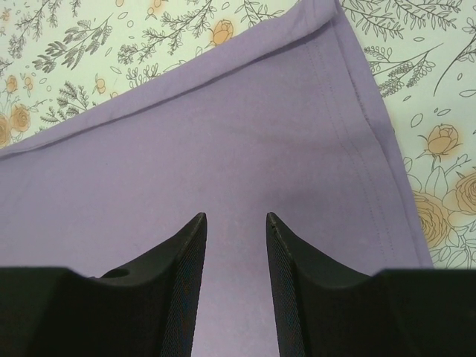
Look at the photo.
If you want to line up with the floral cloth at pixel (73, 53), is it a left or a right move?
Easy: left.
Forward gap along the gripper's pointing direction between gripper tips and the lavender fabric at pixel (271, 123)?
Roughly 9.5 cm ahead of the tips.
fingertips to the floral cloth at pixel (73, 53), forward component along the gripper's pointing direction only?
19.4 cm along the approach axis.
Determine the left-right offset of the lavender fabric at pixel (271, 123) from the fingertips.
2.6 cm to the right, roughly.
